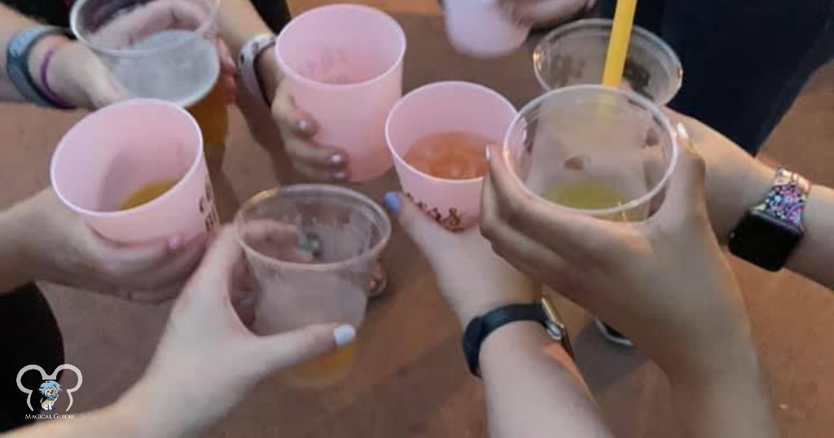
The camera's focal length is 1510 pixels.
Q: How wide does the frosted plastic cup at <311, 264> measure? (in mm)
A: 78 mm
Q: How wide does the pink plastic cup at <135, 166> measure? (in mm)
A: 95 mm
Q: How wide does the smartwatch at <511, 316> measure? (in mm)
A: 45 mm
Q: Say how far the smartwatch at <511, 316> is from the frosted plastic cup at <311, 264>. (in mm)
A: 121 mm
